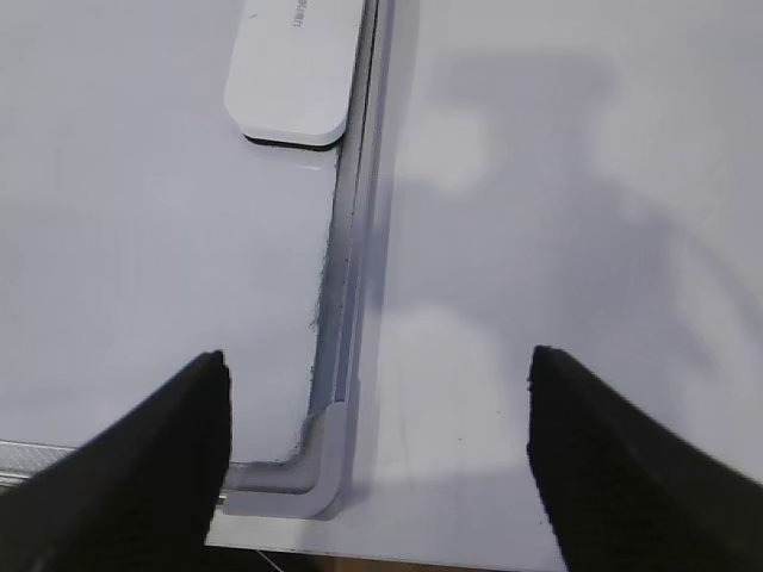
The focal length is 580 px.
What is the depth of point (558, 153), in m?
0.33
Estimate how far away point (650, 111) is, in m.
0.34
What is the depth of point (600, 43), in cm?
35.2
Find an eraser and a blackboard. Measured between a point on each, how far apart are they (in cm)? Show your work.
Eraser: pixel (296, 66), depth ≈ 30.2 cm
Blackboard: pixel (346, 274), depth ≈ 28.6 cm
Offset across the image ≈ 11.1 cm
Depth offset = 30.2 - 28.6 = 1.6 cm
Distance = √(offset across the image² + depth offset²) = √(11.1² + 1.6²) = 11.2 cm
